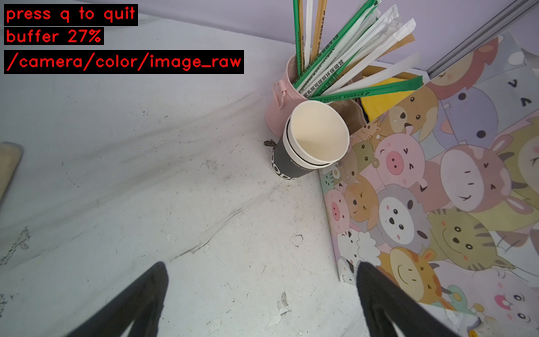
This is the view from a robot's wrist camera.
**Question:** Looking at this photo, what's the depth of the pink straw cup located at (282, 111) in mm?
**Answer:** The depth is 325 mm.

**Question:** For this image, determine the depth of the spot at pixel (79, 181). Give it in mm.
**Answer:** 268 mm.

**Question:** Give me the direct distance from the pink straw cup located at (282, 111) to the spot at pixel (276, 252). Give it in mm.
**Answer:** About 222 mm apart.

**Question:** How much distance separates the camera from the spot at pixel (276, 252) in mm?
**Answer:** 310 mm.

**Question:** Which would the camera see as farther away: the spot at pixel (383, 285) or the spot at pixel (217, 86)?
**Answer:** The farther one is the spot at pixel (217, 86).

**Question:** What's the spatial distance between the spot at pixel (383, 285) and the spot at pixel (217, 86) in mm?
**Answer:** Somewhere around 390 mm.

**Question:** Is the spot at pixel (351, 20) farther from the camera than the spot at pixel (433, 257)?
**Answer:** Yes.

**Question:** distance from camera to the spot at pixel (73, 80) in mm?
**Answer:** The camera is 310 mm from the spot at pixel (73, 80).

